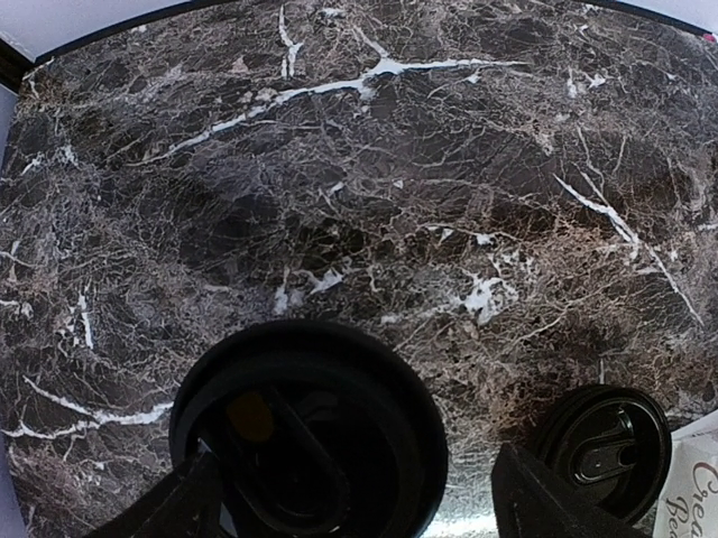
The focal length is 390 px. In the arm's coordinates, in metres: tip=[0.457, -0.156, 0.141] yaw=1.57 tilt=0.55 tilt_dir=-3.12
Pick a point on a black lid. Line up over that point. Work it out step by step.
Black lid: at (604, 437)
Where the gripper would land: (360, 391)
Offset right in the picture ≈ 0.141 m
Offset up in the picture ≈ -0.035 m
Picture right, in the arm's axes = (cos(yaw), sin(yaw)) = (cos(1.57), sin(1.57)) = (0.001, 1.000)
Picture up, in the arm's axes = (-sin(yaw), cos(yaw)) = (-1.000, 0.001)
Move = offset right * picture right + offset up * picture up = 0.141 * (0.001, 1.000) + (-0.035) * (-1.000, 0.001) = (0.035, 0.141) m
Target = tip + move = (0.457, -0.156) + (0.035, 0.141) = (0.492, -0.015) m
Length of the move = sqrt(0.035^2 + 0.141^2) = 0.145 m
Lined up already (within 0.02 m)? 0.145 >= 0.02, so no
